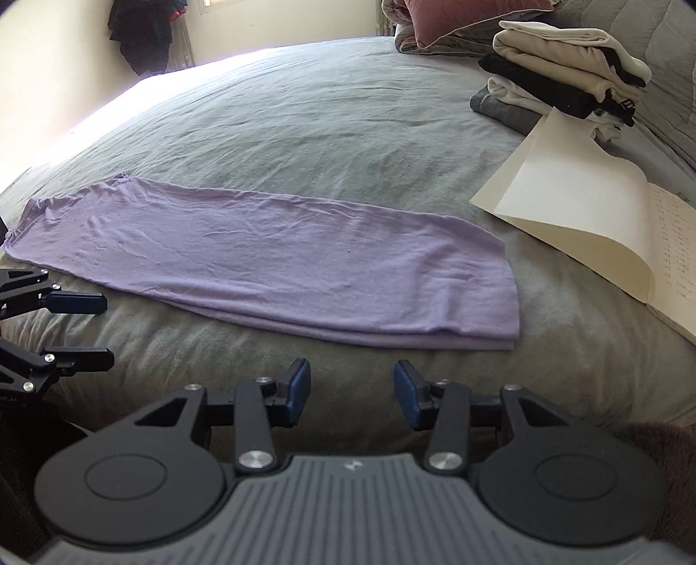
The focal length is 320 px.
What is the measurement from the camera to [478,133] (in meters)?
0.357

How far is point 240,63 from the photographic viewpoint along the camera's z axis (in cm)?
103.7

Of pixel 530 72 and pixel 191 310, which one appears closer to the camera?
pixel 191 310

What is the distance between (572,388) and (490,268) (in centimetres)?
9.2

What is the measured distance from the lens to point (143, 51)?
1564mm

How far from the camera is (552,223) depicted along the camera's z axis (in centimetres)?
19.1

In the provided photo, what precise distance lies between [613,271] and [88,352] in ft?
1.176

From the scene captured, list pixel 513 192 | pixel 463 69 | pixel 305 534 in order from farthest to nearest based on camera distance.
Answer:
pixel 463 69, pixel 513 192, pixel 305 534

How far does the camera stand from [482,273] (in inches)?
7.47

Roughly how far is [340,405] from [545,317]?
0.423ft

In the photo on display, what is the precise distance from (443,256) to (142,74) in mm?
2789

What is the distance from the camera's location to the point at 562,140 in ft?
0.917

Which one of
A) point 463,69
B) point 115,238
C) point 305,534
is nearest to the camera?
point 305,534

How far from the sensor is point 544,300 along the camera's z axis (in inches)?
6.88

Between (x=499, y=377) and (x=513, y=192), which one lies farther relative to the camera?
(x=513, y=192)

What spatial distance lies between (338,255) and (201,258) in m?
0.107

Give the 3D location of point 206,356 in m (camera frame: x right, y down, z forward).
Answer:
(-0.087, 0.040, 0.178)

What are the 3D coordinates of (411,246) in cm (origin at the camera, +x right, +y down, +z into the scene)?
(4.0, -2.9, 21.3)

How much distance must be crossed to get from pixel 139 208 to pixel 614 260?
44.7 cm

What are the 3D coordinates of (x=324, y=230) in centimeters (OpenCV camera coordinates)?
(-1.9, -4.3, 23.3)

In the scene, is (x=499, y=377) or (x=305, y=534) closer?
(x=305, y=534)

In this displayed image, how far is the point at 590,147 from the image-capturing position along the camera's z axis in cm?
27.6

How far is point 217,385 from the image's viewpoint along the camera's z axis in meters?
0.169
